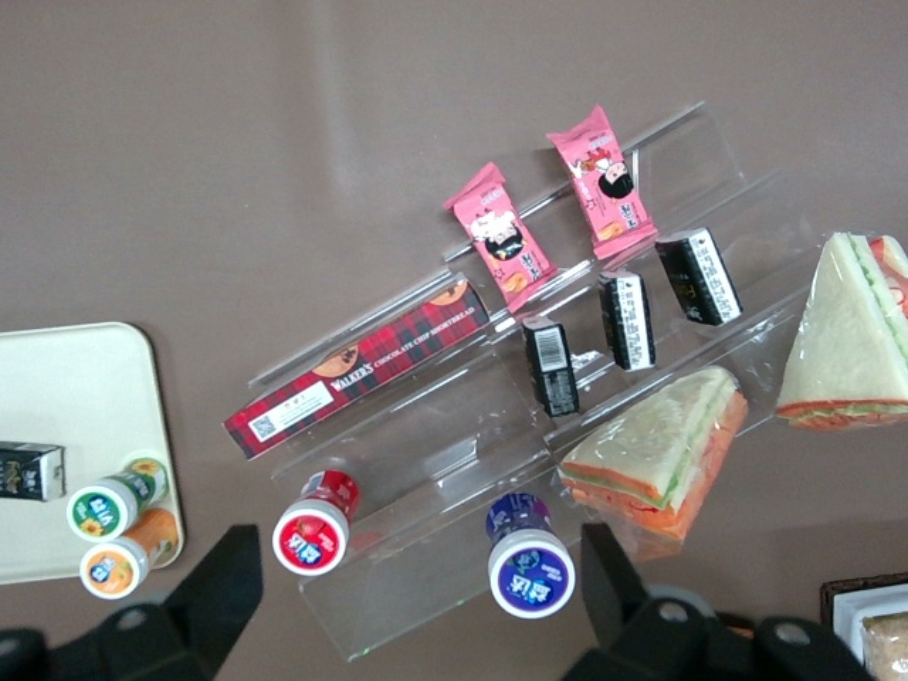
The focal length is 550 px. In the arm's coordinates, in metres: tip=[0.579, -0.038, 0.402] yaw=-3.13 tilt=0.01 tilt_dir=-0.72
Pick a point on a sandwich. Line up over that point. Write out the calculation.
Sandwich: pixel (846, 369)
Where the gripper would land: (455, 346)
Gap right in the picture ≈ 0.260 m
Gap up in the picture ≈ 0.004 m
Picture right, in the arm's axes = (cos(yaw), sin(yaw)) = (cos(-3.13), sin(-3.13)) = (-1.000, -0.012)
Picture up, in the arm's axes = (-sin(yaw), cos(yaw)) = (0.012, -1.000)
Move = gap right · picture right + gap up · picture up = 0.260 · (-1.000, -0.012) + 0.004 · (0.012, -1.000) = (-0.260, -0.007) m
Goal = tip + move = (0.579, -0.038) + (-0.260, -0.007) = (0.319, -0.045) m
Distance to move = √((-0.260)² + (-0.007)²) = 0.260 m
Lined up before the move (within 0.02 m)? 0.260 ≥ 0.02, so no
